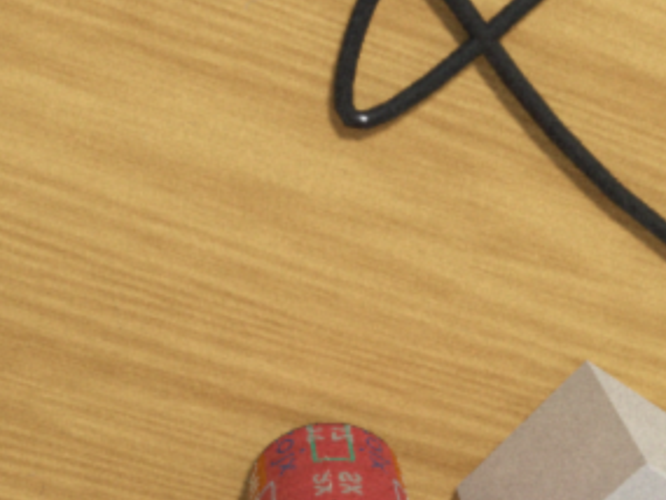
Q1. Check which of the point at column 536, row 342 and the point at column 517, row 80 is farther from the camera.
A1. point at column 536, row 342

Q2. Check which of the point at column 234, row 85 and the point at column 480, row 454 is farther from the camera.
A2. point at column 480, row 454

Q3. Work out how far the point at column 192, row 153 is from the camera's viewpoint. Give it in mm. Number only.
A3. 295

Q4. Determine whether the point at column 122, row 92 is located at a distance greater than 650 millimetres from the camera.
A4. no

